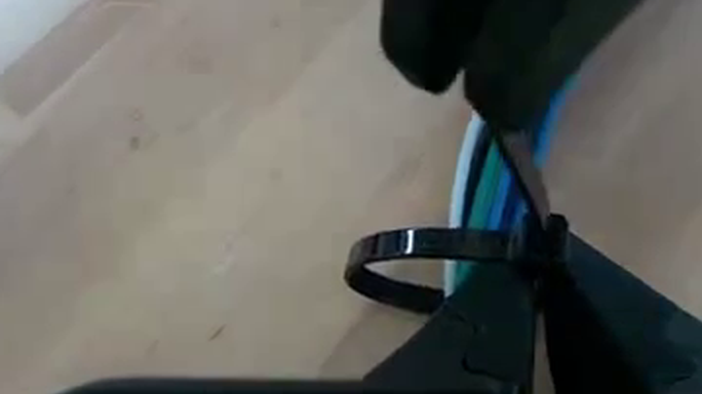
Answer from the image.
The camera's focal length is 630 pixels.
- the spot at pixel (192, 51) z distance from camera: 0.15m.
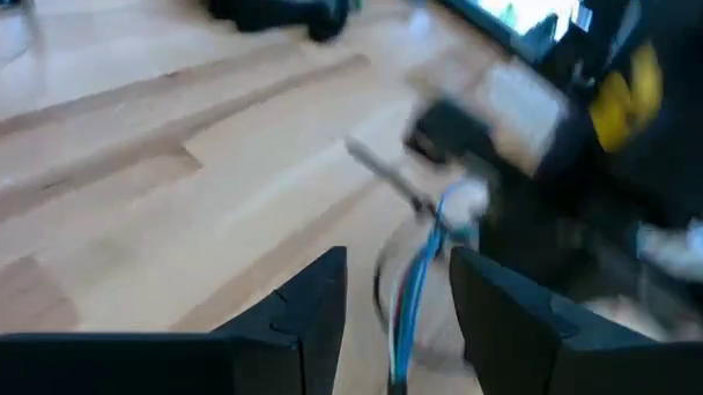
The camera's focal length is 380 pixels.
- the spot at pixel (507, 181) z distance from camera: 0.17m.
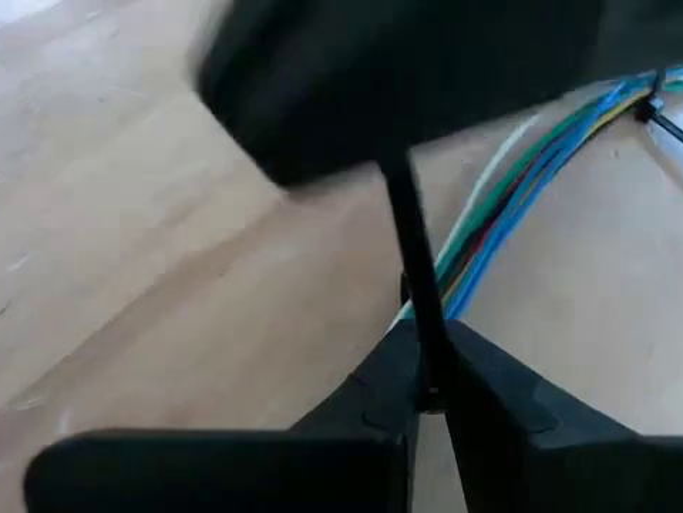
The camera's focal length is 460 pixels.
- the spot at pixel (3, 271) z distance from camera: 0.12m.
